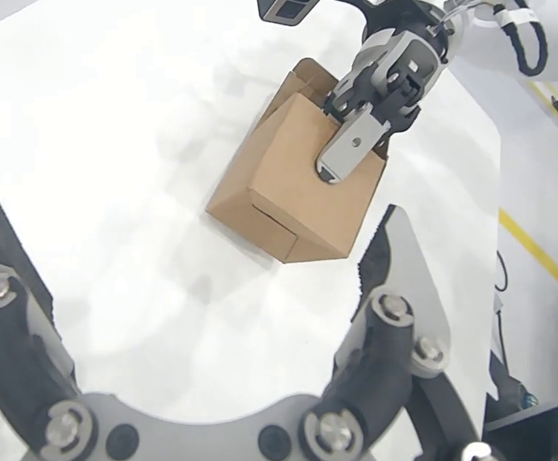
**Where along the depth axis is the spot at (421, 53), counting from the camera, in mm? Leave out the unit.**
240

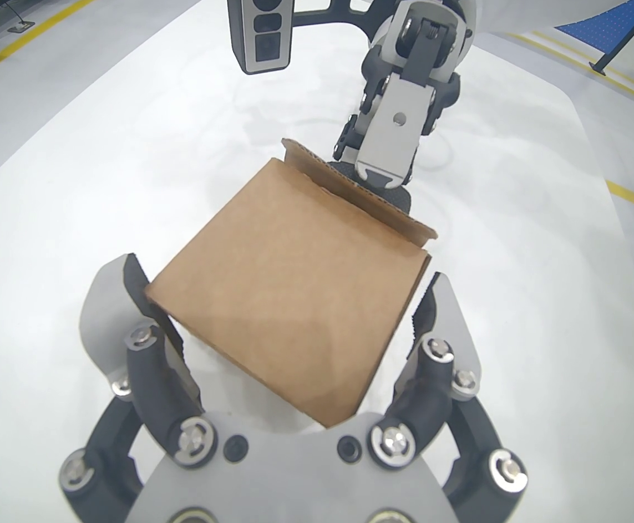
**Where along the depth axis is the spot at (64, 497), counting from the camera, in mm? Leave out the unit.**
102

